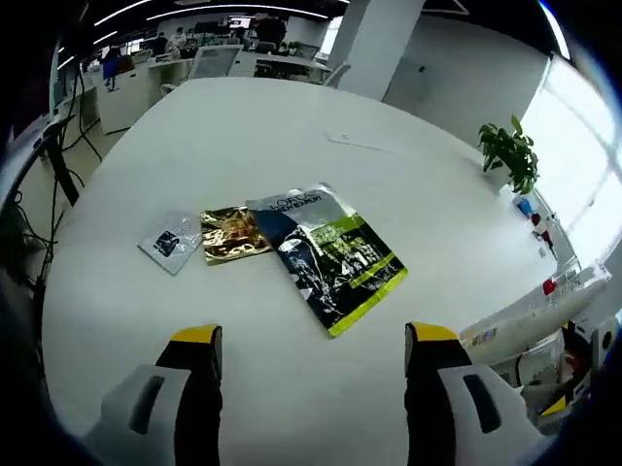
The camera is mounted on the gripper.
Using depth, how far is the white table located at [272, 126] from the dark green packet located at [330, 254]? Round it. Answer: 30 cm
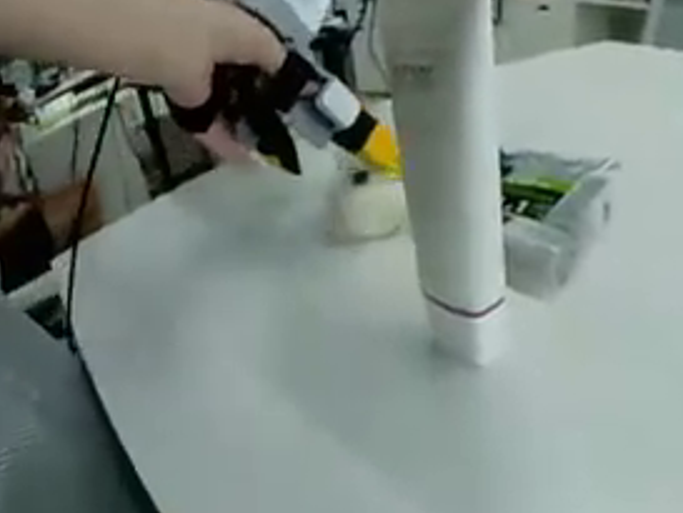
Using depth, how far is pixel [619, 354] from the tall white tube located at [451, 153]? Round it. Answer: 14 cm
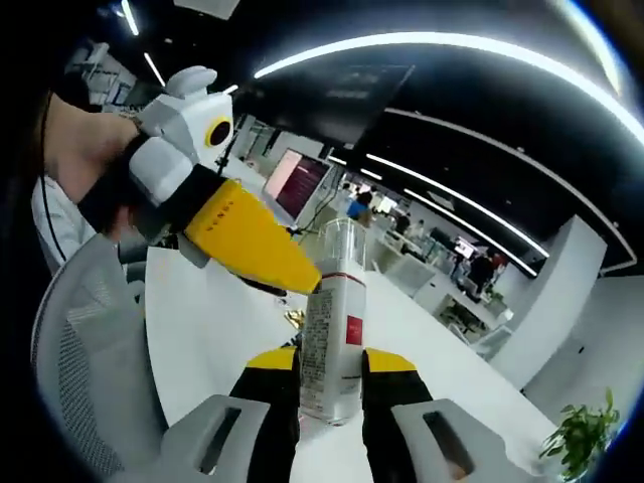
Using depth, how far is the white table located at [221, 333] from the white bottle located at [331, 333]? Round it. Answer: 34 cm
